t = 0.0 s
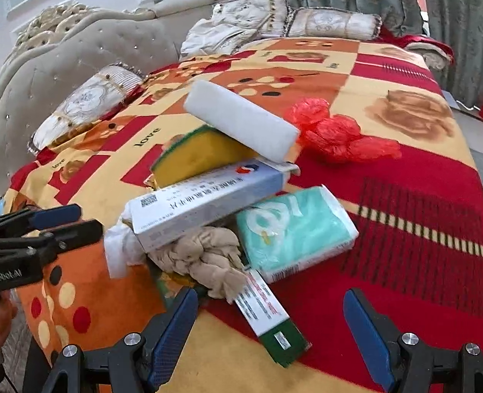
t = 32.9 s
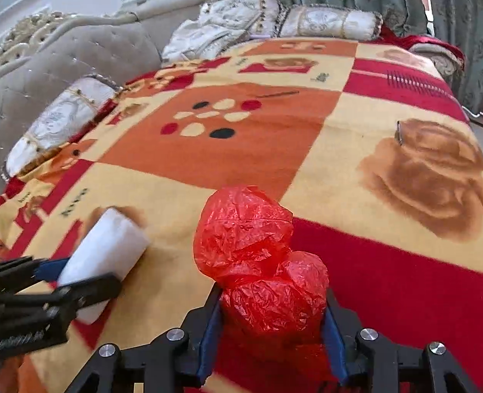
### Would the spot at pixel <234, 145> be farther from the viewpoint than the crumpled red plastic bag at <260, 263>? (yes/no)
yes

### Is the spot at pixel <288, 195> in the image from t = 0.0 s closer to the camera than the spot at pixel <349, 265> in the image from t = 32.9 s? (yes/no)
no

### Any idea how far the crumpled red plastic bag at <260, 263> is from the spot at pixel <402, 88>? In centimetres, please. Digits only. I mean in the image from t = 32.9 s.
41.4

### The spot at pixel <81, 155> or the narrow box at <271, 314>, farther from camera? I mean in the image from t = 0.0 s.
spot at pixel <81, 155>

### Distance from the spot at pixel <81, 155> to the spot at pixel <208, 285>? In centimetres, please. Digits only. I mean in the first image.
78.6

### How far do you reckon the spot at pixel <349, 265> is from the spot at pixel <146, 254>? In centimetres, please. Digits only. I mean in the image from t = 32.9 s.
15.8

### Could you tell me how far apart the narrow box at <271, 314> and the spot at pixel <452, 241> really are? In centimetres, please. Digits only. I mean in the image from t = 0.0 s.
17.1

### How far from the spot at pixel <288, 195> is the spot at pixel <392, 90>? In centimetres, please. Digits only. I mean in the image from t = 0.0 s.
36.9

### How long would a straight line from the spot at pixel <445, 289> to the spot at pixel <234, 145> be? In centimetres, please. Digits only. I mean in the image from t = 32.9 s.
24.3

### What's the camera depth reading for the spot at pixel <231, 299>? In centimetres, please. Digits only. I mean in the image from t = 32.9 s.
9.5

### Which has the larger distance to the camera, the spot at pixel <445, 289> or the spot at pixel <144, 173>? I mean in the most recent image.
spot at pixel <144, 173>

